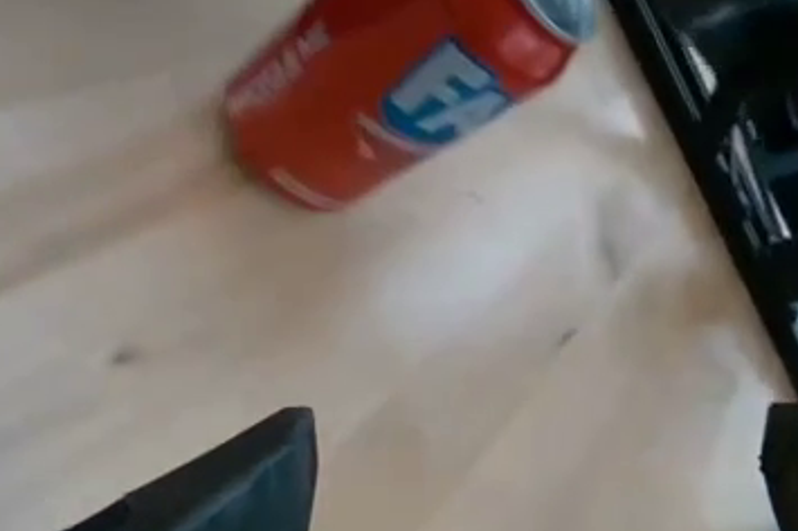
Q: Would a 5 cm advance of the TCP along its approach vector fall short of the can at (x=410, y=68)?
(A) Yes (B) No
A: A
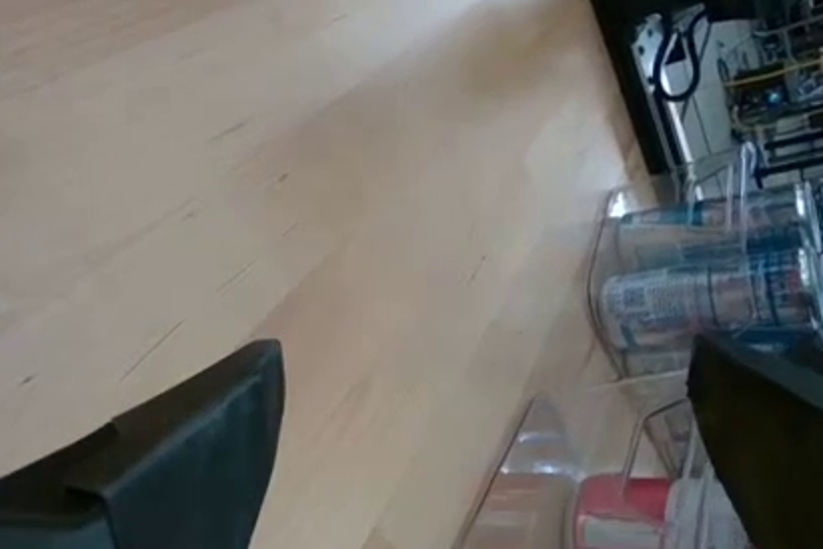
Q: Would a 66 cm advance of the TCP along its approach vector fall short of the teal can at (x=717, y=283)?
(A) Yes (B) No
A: B
